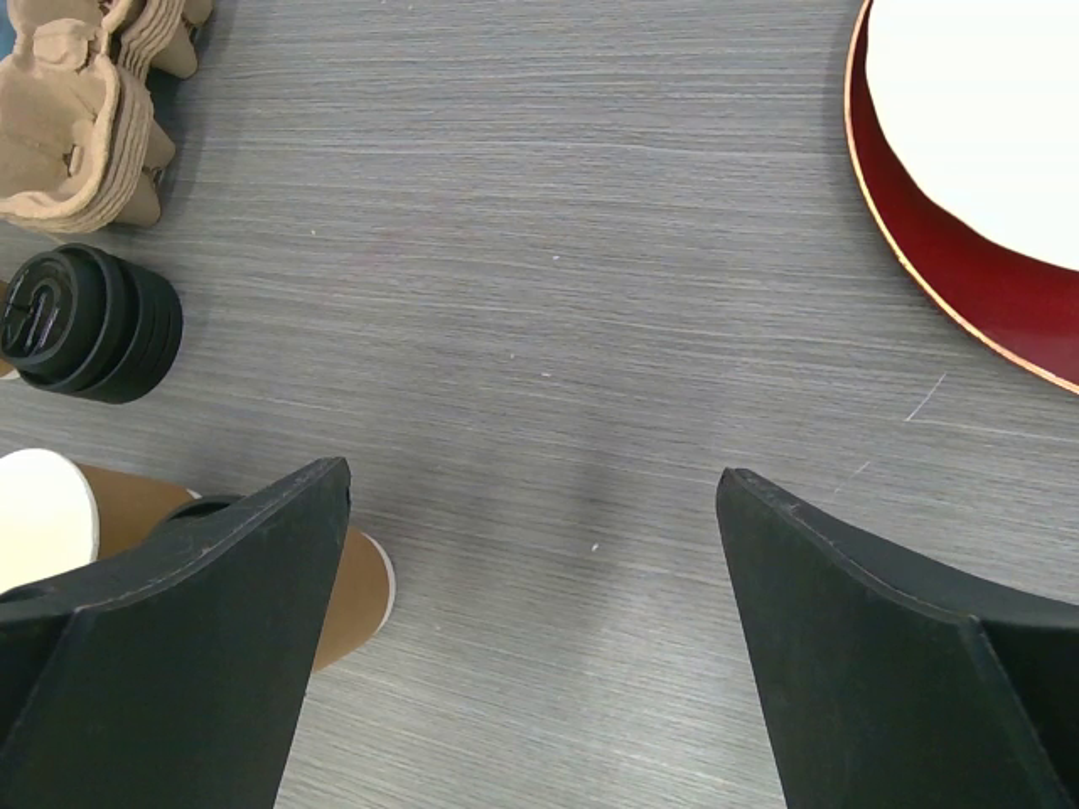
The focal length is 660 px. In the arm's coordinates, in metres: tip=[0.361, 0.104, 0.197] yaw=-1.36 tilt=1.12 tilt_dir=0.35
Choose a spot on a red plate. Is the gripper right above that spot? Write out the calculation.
Red plate: pixel (1017, 302)
Spot straight below the gripper: (634, 524)
Gap right in the picture ≈ 0.168 m
Gap up in the picture ≈ 0.090 m
Picture right, in the arm's axes = (cos(yaw), sin(yaw)) = (cos(-1.36), sin(-1.36)) = (0.209, -0.978)
Picture up, in the arm's axes = (-sin(yaw), cos(yaw)) = (0.978, 0.209)
Move = gap right × picture right + gap up × picture up = 0.168 × (0.209, -0.978) + 0.090 × (0.978, 0.209) = (0.123, -0.145) m
Goal = tip + move = (0.361, 0.104) + (0.123, -0.145) = (0.484, -0.041) m
Length of the move = √(0.123² + (-0.145)²) = 0.190 m
Lined up (within 0.02 m)? 0.190 ≥ 0.02, so no
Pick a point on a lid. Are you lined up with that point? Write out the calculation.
Lid: pixel (46, 498)
Spot straight below the gripper: (634, 524)
Gap right in the picture ≈ -0.255 m
Gap up in the picture ≈ 0.007 m
Picture right, in the arm's axes = (cos(yaw), sin(yaw)) = (cos(-1.36), sin(-1.36)) = (0.209, -0.978)
Picture up, in the arm's axes = (-sin(yaw), cos(yaw)) = (0.978, 0.209)
Move = gap right × picture right + gap up × picture up = -0.255 × (0.209, -0.978) + 0.007 × (0.978, 0.209) = (-0.046, 0.251) m
Goal = tip + move = (0.361, 0.104) + (-0.046, 0.251) = (0.315, 0.355) m
Length of the move = √((-0.046)² + 0.251²) = 0.255 m
Lined up (within 0.02 m)? 0.255 ≥ 0.02, so no
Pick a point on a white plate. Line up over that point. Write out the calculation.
White plate: pixel (971, 76)
Spot straight below the gripper: (634, 524)
Gap right in the picture ≈ 0.158 m
Gap up in the picture ≈ 0.192 m
Picture right, in the arm's axes = (cos(yaw), sin(yaw)) = (cos(-1.36), sin(-1.36)) = (0.209, -0.978)
Picture up, in the arm's axes = (-sin(yaw), cos(yaw)) = (0.978, 0.209)
Move = gap right × picture right + gap up × picture up = 0.158 × (0.209, -0.978) + 0.192 × (0.978, 0.209) = (0.221, -0.114) m
Goal = tip + move = (0.361, 0.104) + (0.221, -0.114) = (0.582, -0.010) m
Length of the move = √(0.221² + (-0.114)²) = 0.249 m
Lined up before the move (within 0.02 m)? 0.249 ≥ 0.02, so no
